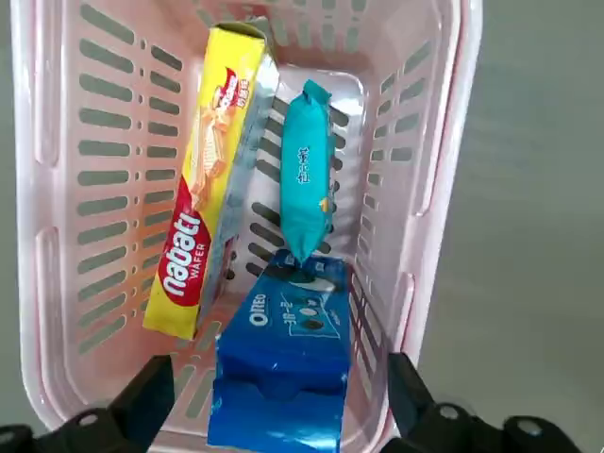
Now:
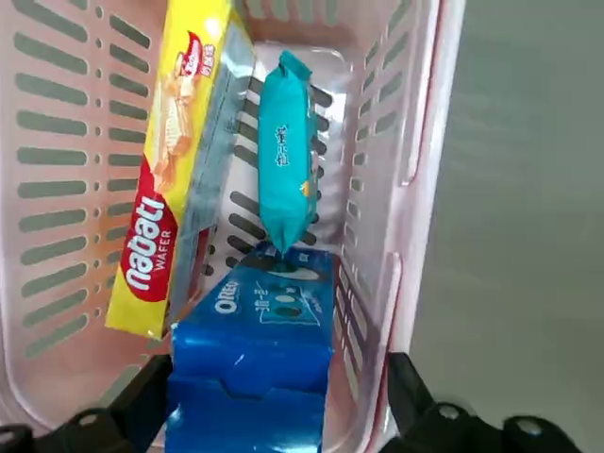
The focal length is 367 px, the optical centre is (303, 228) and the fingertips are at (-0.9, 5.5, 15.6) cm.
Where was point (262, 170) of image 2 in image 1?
[284, 186]
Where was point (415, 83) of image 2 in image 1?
[431, 127]
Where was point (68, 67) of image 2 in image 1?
[117, 97]
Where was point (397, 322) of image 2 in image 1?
[409, 333]
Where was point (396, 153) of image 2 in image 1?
[412, 185]
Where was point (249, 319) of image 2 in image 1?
[279, 331]
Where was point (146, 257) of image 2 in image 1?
[182, 266]
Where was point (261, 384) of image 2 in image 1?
[290, 388]
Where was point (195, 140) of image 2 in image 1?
[229, 163]
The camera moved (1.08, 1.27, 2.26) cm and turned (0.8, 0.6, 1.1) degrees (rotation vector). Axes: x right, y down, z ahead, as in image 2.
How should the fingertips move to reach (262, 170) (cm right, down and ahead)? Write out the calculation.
Match in image 1: (284, 186)
Lens distortion: small
Corrected for the turn = (284, 186) rotated by (-0.8, -0.6, -1.1) degrees = (279, 192)
Parallax in y = 192 − 170 = 22 px
Pixels from centre = 192 − 228 = -36 px
Depth = (focal length × move down − pixels from centre × move ahead) ÷ parallax = (367 × 1.27 − (-36) × 2.26) ÷ 22 = (466.09 − (-81.36)) ÷ 22 = 547.45 ÷ 22 = 24.9 cm
Right of the camera = (x − centre x) × depth ÷ focal length = (262 − 303) × 24.9 ÷ 367 = -2.8 cm
Down from the camera = (y − centre y) × depth ÷ focal length = (170 − 228) × 24.9 ÷ 367 = -3.9 cm
Offset = (right, down, depth) − fingertips = (-2.8, -3.9, 24.9) − (-0.9, 5.5, 15.6) = (-1.9, -9.4, 9.3) cm
Is that point where the fingertips would close? no
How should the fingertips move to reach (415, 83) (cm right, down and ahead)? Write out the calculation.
Match in image 1: (431, 127)
Lens distortion: small
Corrected for the turn = (431, 127) rotated by (-0.8, -0.6, -1.1) degrees = (424, 130)
Parallax in y = 130 − 83 = 47 px
Pixels from centre = 130 − 228 = -98 px
Depth = (focal length × move down − pixels from centre × move ahead) ÷ parallax = (367 × 1.27 − (-98) × 2.26) ÷ 47 = (466.09 − (-221.48)) ÷ 47 = 687.57 ÷ 47 = 14.6 cm
Right of the camera = (x − centre x) × depth ÷ focal length = (415 − 303) × 14.6 ÷ 367 = 4.5 cm
Down from the camera = (y − centre y) × depth ÷ focal length = (83 − 228) × 14.6 ÷ 367 = -5.8 cm
Offset = (right, down, depth) − fingertips = (4.5, -5.8, 14.6) − (-0.9, 5.5, 15.6) = (5.4, -11.3, -1.0) cm
Is that point where the fingertips would close? no
